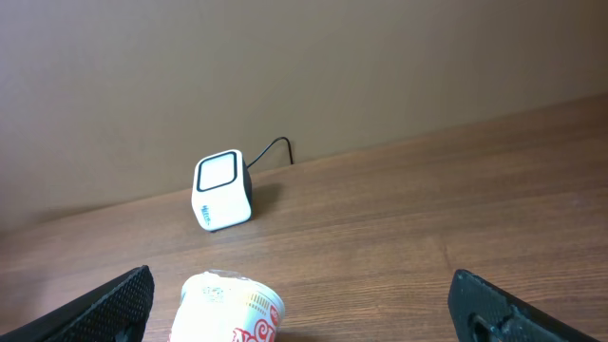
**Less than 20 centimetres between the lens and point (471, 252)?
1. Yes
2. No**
2. No

